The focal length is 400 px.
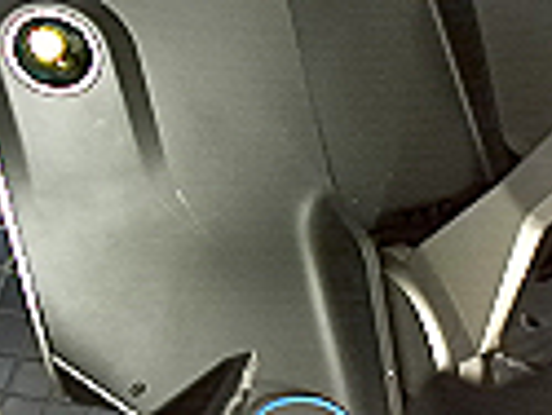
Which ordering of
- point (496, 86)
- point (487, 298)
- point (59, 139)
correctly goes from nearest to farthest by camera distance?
point (487, 298), point (59, 139), point (496, 86)

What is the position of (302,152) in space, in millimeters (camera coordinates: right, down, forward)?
(23, -46, 333)

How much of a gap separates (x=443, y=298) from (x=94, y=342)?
242mm

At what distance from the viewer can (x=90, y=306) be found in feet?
0.933

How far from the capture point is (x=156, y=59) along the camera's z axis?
0.303 m

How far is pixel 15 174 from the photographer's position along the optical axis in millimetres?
279

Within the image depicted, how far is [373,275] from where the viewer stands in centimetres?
28.0

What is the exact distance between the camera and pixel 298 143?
333mm

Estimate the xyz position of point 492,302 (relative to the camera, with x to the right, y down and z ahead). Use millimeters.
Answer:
(129, 57, 223)

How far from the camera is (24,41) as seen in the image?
277 millimetres

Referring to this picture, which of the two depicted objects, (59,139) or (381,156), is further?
(381,156)

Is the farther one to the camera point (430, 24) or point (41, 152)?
point (430, 24)

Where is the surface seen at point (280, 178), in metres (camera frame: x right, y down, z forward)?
(0.004, -0.024, 0.328)

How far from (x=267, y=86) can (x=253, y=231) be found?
0.392 feet

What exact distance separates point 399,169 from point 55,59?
30.8 cm

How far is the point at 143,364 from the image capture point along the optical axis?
290 millimetres

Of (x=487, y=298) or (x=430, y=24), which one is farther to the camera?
(x=430, y=24)

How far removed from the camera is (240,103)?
1.052ft

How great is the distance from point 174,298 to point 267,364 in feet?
0.301

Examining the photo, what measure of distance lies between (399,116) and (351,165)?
0.251 feet

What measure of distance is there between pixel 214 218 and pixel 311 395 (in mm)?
165

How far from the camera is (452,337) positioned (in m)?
0.242

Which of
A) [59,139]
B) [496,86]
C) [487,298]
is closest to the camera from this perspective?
[487,298]
